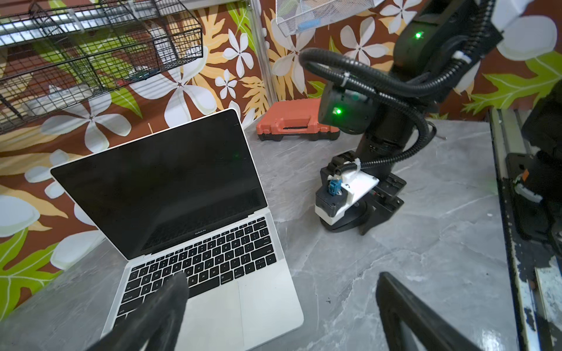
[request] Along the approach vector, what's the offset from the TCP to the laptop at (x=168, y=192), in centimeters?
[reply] 24.5 cm
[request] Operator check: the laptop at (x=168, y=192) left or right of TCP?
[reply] left
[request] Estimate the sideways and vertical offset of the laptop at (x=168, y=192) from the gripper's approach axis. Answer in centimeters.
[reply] left 20.3 cm, then down 10.2 cm
